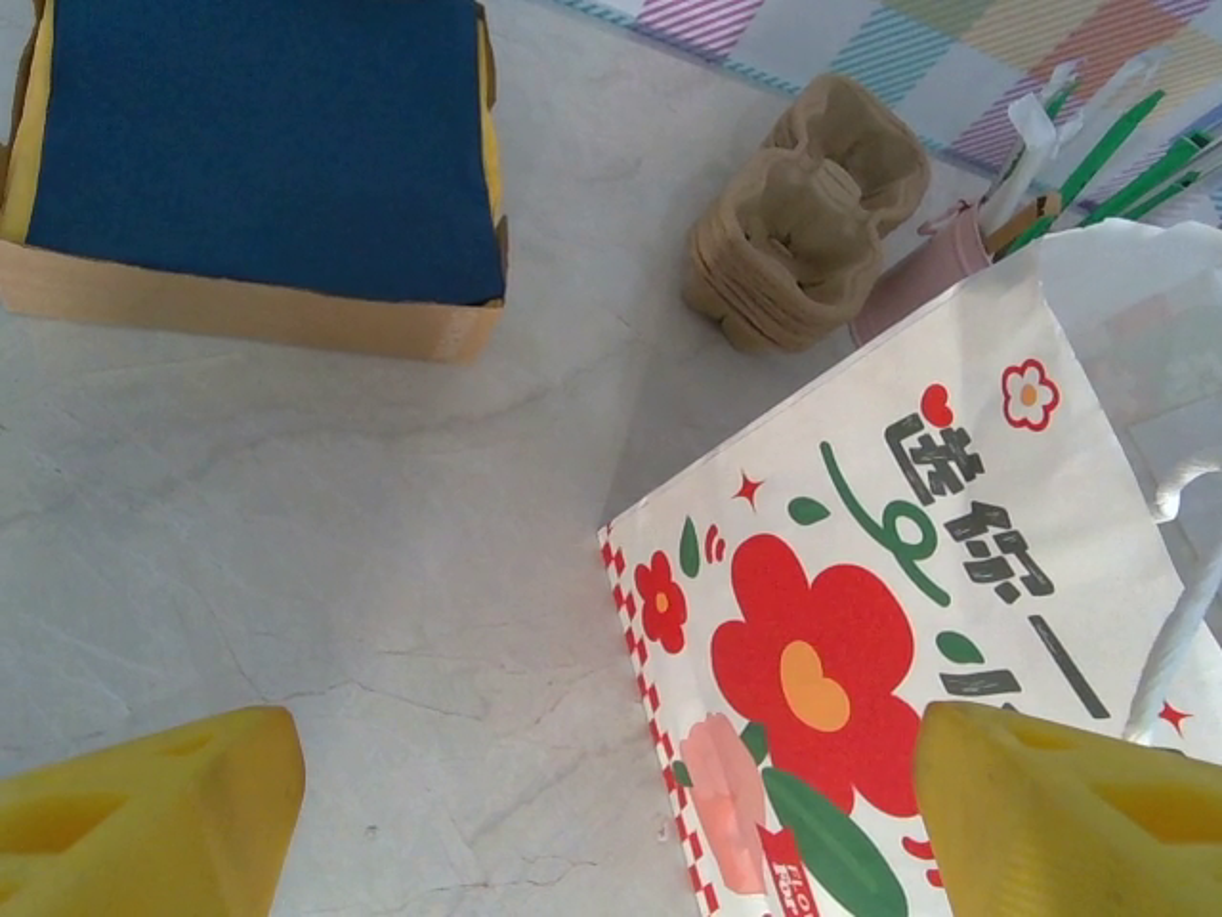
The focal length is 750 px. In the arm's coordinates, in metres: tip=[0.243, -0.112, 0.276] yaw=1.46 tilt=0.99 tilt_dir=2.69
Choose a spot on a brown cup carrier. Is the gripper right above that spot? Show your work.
Brown cup carrier: at (829, 201)
Spot straight below the gripper: (318, 801)
Gap right in the picture ~ 0.239 m
Gap up in the picture ~ 0.336 m
Picture right, in the arm's axes = (cos(yaw), sin(yaw)) = (cos(1.46), sin(1.46)) = (0.111, 0.994)
Picture up, in the arm's axes = (-sin(yaw), cos(yaw)) = (-0.994, 0.111)
Move = gap right * picture right + gap up * picture up = 0.239 * (0.111, 0.994) + 0.336 * (-0.994, 0.111) = (-0.307, 0.275) m
Target = tip + move = (0.243, -0.112) + (-0.307, 0.275) = (-0.064, 0.163) m
Length of the move = sqrt((-0.307)**2 + 0.275**2) = 0.412 m
Lined up (within 0.02 m)? 0.412 >= 0.02, so no
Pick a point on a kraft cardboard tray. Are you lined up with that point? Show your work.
Kraft cardboard tray: at (44, 285)
Spot straight below the gripper: (318, 801)
Gap right in the picture ~ -0.139 m
Gap up in the picture ~ 0.189 m
Picture right, in the arm's axes = (cos(yaw), sin(yaw)) = (cos(1.46), sin(1.46)) = (0.111, 0.994)
Picture up, in the arm's axes = (-sin(yaw), cos(yaw)) = (-0.994, 0.111)
Move = gap right * picture right + gap up * picture up = -0.139 * (0.111, 0.994) + 0.189 * (-0.994, 0.111) = (-0.203, -0.117) m
Target = tip + move = (0.243, -0.112) + (-0.203, -0.117) = (0.040, -0.229) m
Length of the move = sqrt((-0.203)**2 + (-0.117)**2) = 0.234 m
Lined up (within 0.02 m)? 0.234 >= 0.02, so no
